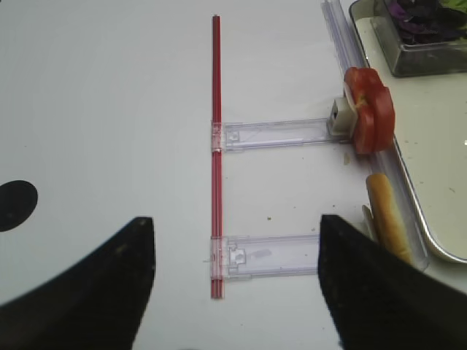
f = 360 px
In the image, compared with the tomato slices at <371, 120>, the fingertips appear lower.
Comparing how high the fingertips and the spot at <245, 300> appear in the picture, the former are higher.
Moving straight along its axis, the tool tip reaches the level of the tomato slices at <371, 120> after 0.218 m.
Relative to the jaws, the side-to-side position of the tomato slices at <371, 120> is 0.128 m right.
